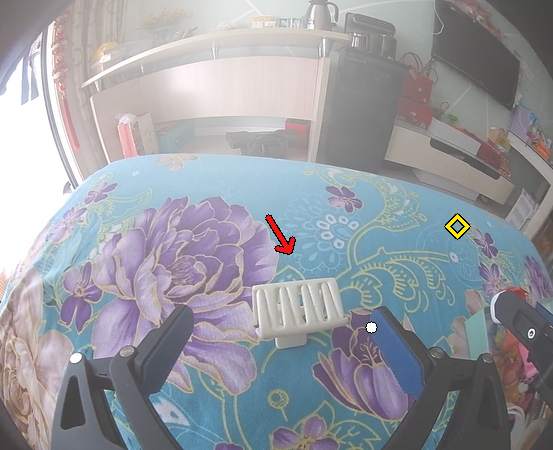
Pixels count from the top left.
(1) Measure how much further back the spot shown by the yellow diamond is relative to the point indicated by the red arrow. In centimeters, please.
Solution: Roughly 3.7 cm
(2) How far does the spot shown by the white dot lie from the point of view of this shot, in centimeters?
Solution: Roughly 10.6 cm
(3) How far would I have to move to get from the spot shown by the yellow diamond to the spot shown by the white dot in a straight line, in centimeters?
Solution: Roughly 24.8 cm
